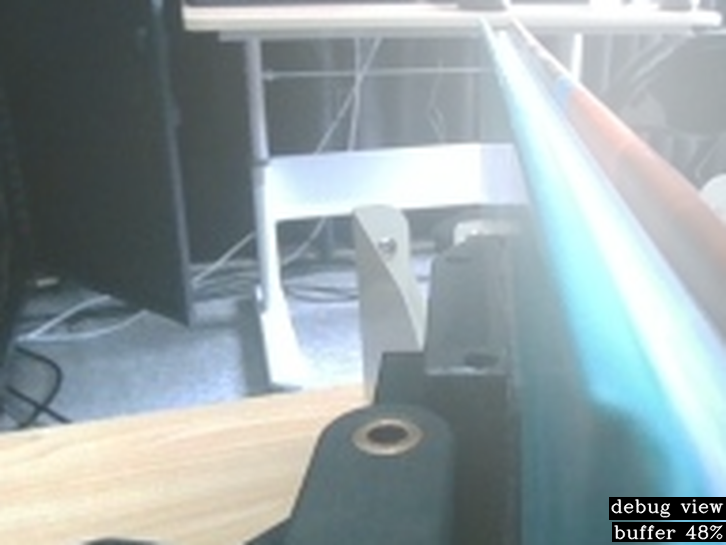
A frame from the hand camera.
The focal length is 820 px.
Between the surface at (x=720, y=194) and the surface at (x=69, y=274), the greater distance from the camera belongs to the surface at (x=69, y=274).
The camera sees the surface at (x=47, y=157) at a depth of 191.3 cm.
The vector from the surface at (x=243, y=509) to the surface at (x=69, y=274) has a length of 169.8 cm.
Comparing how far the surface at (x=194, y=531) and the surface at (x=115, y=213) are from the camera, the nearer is the surface at (x=194, y=531).
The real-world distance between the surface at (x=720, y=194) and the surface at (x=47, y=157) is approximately 175.7 cm.
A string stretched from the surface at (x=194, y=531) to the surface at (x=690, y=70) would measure 89.2 cm.
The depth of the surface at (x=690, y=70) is 103.9 cm.
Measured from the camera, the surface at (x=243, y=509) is 44.3 cm away.
